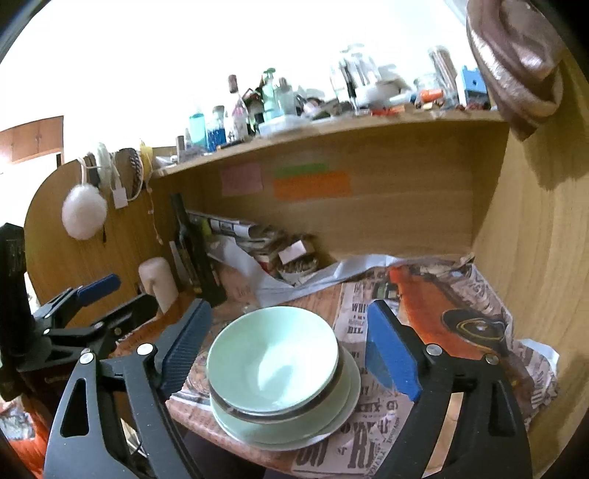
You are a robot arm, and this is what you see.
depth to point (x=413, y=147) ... 0.420 metres
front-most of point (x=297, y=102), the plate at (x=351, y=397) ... the plate at (x=351, y=397)
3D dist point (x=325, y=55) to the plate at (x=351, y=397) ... 0.624 metres
